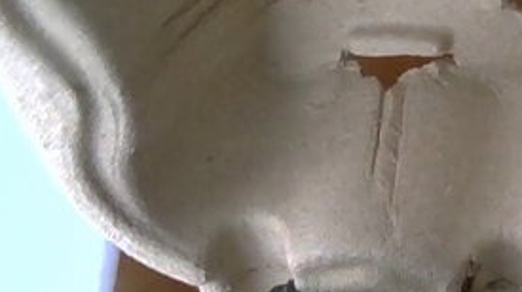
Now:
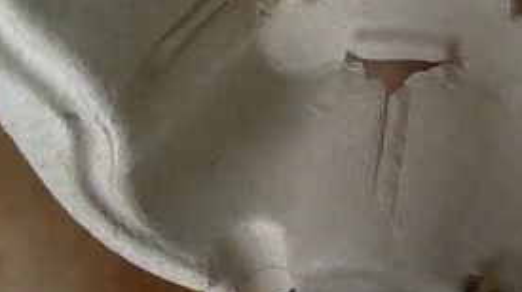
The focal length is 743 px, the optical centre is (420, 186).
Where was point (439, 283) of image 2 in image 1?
moved
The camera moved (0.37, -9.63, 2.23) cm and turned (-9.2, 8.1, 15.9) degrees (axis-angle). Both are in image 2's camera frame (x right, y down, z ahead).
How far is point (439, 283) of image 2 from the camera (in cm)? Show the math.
Match in image 1: it moved, so can't triangulate
Depth by eye: about 12.8 cm
